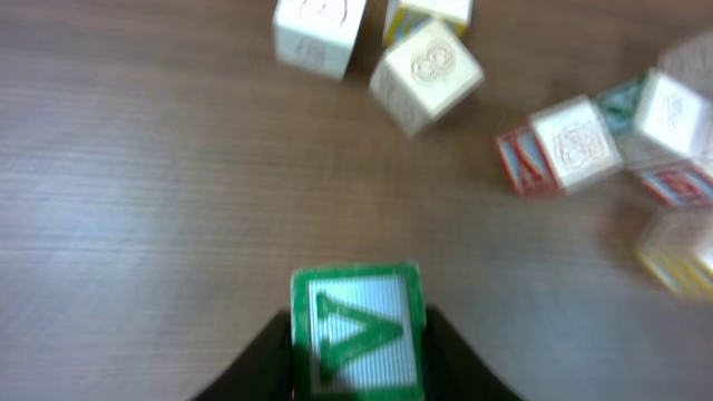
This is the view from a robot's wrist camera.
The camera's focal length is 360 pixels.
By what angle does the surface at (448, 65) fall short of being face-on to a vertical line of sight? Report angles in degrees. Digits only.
3
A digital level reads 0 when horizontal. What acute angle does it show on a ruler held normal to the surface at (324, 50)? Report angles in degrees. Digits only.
3
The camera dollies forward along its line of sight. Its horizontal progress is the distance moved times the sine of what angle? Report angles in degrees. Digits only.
12
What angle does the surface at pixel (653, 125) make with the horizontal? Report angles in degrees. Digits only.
3
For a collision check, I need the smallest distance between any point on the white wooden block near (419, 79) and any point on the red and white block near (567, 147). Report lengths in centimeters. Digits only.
2.4
